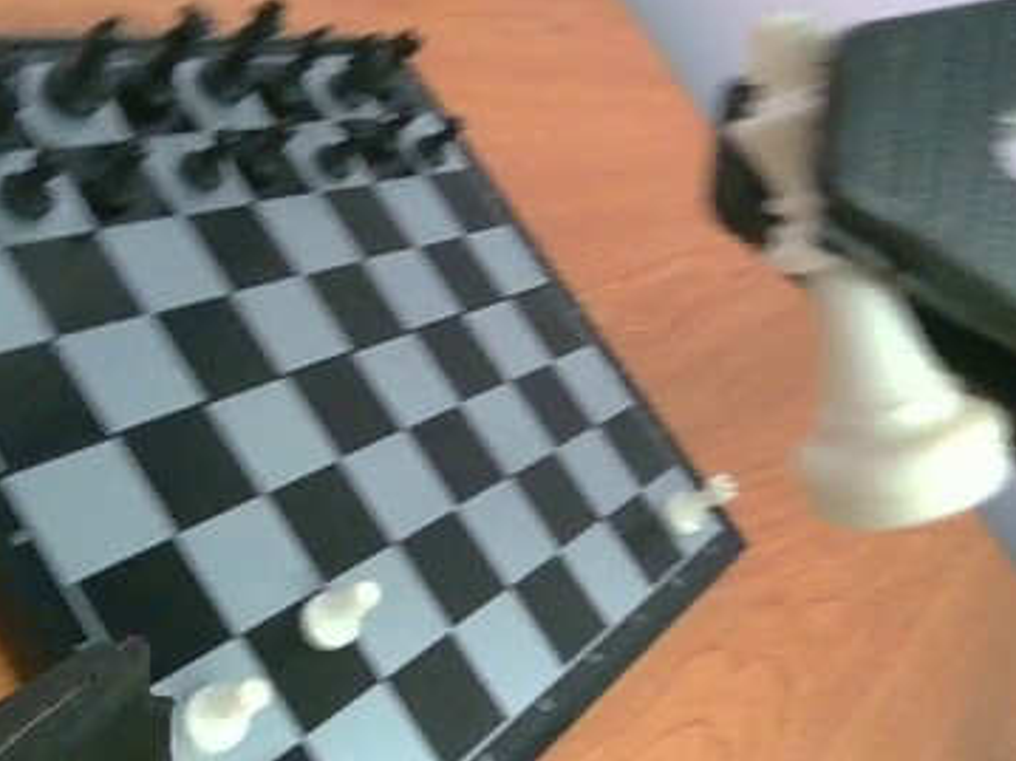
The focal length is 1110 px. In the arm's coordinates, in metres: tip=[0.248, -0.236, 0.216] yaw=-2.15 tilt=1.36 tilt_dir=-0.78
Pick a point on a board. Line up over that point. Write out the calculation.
Board: at (239, 397)
Going straight down, the gripper lands: below the image
Gap right in the image ≈ 0.015 m
Gap up in the image ≈ 0.184 m
Image right, in the arm's axes = (cos(yaw), sin(yaw)) = (cos(-2.15), sin(-2.15)) = (-0.547, -0.837)
Image up, in the arm's axes = (-sin(yaw), cos(yaw)) = (0.837, -0.547)
Move = gap right · image right + gap up · image up = 0.015 · (-0.547, -0.837) + 0.184 · (0.837, -0.547) = (0.146, -0.113) m
Target = tip + move = (0.248, -0.236) + (0.146, -0.113) = (0.394, -0.349) m
Length of the move = √(0.146² + (-0.113)²) = 0.185 m
Lined up before moving (within 0.02 m)? 0.185 ≥ 0.02, so no
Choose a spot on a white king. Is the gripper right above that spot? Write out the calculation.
White king: at (867, 374)
Going straight down, the gripper lands: below the image
Gap right in the image ≈ 0.007 m
Gap up in the image ≈ 0.025 m
Image right, in the arm's axes = (cos(yaw), sin(yaw)) = (cos(-2.15), sin(-2.15)) = (-0.547, -0.837)
Image up, in the arm's axes = (-sin(yaw), cos(yaw)) = (0.837, -0.547)
Move = gap right · image right + gap up · image up = 0.007 · (-0.547, -0.837) + 0.025 · (0.837, -0.547) = (0.017, -0.020) m
Target = tip + move = (0.248, -0.236) + (0.017, -0.020) = (0.265, -0.256) m
Length of the move = √(0.017² + (-0.020)²) = 0.026 m
Lined up (within 0.02 m)? 0.026 ≥ 0.02, so no
